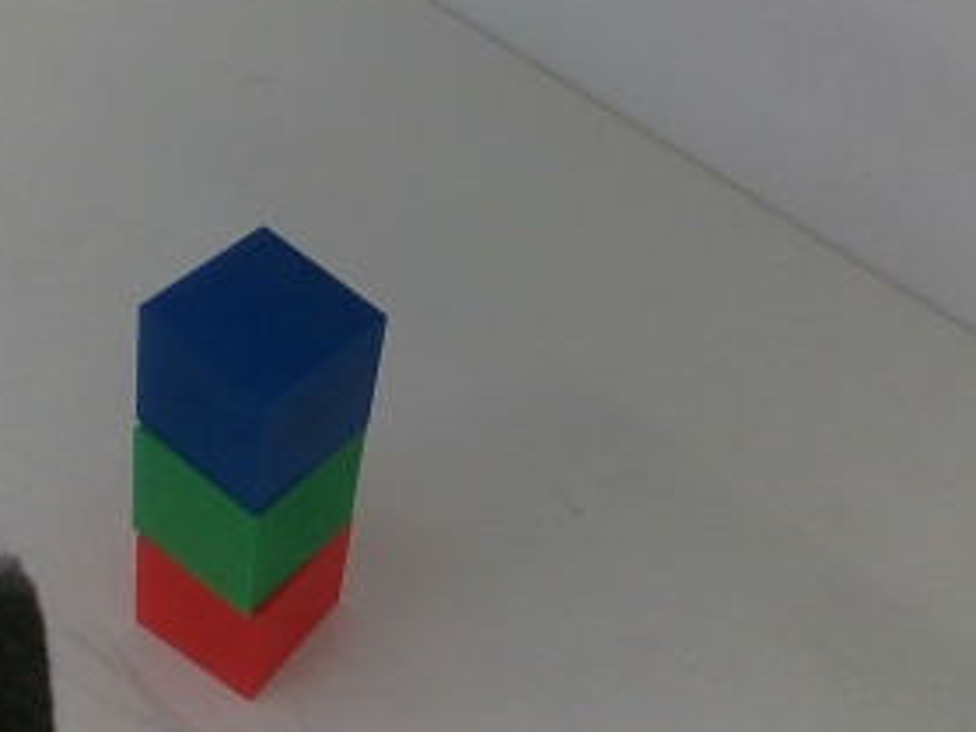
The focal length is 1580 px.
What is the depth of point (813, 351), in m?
0.67
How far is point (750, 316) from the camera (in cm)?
67.9
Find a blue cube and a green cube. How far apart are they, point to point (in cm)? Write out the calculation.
Blue cube: at (260, 334), depth ≈ 43.1 cm
Green cube: at (236, 544), depth ≈ 46.5 cm
Offset in the image plane ≈ 6.5 cm
Depth offset = 46.5 - 43.1 = 3.4 cm
Straight-line distance = √(offset in the image plane² + depth offset²) = √(6.5² + 3.4²) = 7.3 cm
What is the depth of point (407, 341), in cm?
63.9
